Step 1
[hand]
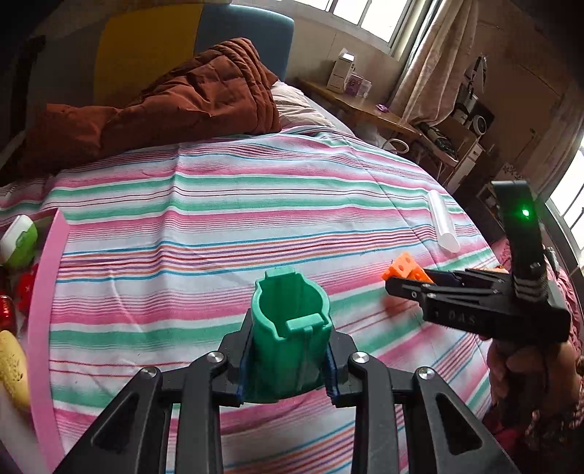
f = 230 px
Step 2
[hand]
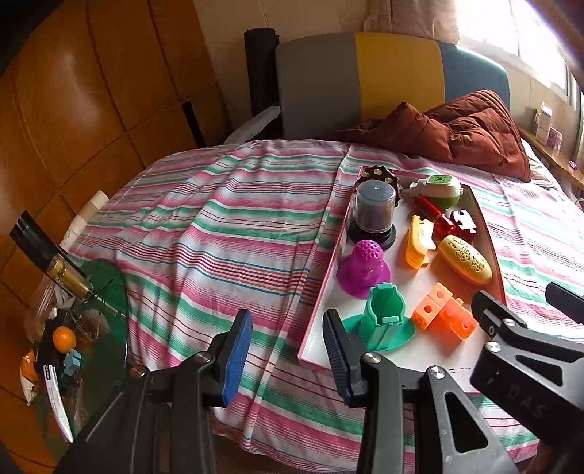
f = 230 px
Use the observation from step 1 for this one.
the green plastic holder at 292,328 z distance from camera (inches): 2.8
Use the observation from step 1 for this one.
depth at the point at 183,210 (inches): 8.2
